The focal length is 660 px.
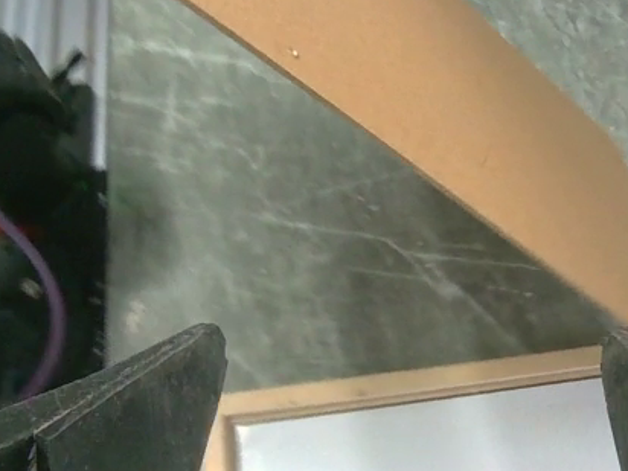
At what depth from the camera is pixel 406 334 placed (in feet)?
1.64

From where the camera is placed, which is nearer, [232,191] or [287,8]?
[287,8]

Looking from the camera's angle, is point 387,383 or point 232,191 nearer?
point 387,383

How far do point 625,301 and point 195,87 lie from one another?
0.44 m

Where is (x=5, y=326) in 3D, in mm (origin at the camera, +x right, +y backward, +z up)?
(-219, -522, -67)

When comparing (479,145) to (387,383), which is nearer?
(479,145)

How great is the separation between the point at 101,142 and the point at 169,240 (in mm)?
112

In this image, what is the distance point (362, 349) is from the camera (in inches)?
19.66

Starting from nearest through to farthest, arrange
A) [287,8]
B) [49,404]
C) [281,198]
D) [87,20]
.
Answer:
[49,404] → [287,8] → [281,198] → [87,20]

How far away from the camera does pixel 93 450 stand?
10.1cm

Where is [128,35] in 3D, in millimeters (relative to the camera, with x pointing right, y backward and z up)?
(-162, -641, 179)

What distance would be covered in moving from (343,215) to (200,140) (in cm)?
14.0

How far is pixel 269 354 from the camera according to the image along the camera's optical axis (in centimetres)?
50.5

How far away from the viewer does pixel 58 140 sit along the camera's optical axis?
493 millimetres

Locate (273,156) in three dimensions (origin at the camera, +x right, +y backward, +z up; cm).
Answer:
(-3.1, -57.6, 6.6)

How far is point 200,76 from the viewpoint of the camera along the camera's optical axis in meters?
0.61

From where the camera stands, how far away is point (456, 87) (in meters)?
0.31

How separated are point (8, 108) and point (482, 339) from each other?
354 mm

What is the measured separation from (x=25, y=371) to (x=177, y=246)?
137 mm

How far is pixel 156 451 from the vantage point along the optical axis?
0.395 feet

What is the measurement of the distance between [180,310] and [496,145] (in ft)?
1.02

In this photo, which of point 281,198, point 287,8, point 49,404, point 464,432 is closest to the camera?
point 49,404

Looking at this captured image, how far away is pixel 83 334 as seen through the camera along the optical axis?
520mm
